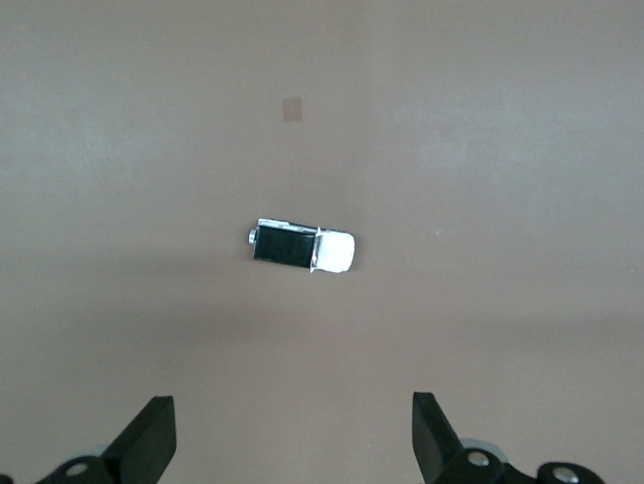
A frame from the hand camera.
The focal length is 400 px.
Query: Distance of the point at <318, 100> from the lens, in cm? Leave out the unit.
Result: 51.3
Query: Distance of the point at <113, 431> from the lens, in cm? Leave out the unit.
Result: 57.2
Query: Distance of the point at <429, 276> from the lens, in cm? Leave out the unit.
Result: 54.1
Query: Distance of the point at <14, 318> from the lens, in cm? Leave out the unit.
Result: 55.3
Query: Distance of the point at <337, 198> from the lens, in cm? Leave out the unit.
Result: 52.9
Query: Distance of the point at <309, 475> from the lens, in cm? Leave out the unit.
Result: 57.8
